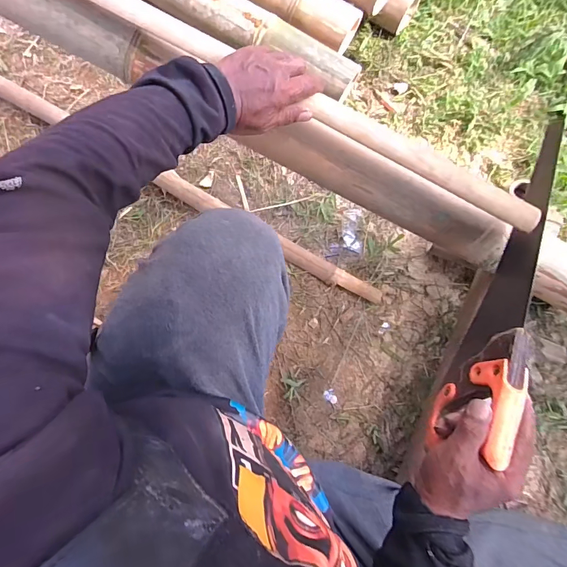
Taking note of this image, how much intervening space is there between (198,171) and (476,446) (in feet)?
2.110

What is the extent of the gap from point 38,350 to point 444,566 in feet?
1.383

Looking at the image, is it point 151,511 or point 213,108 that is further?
point 213,108

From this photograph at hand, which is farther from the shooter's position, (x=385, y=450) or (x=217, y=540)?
(x=385, y=450)

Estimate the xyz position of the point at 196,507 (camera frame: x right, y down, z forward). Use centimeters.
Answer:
(-4.2, 10.6, 18.6)

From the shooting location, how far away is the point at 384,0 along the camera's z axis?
71.3 centimetres

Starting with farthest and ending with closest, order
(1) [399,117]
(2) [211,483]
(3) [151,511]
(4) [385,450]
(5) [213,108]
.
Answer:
(1) [399,117]
(4) [385,450]
(5) [213,108]
(2) [211,483]
(3) [151,511]

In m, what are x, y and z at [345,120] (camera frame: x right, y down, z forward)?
(0.073, -0.199, 0.458)

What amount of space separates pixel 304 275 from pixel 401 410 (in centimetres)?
30.0

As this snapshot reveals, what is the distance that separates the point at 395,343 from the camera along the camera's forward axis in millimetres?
748

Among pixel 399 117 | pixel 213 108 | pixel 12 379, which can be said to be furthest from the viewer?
pixel 399 117

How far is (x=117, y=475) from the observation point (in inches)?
6.29

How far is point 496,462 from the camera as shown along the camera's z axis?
0.398 metres

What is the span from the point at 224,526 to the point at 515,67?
97.8 centimetres

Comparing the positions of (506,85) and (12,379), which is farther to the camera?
(506,85)

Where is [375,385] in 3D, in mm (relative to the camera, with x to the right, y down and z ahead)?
(166, 185, 737)

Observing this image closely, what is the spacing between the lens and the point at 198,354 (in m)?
0.365

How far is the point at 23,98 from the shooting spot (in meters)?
0.728

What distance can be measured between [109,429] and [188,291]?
0.583ft

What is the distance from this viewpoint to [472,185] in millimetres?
459

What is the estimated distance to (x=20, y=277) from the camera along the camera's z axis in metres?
0.173

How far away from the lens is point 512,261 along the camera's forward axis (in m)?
0.493

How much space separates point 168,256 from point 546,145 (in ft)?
1.721
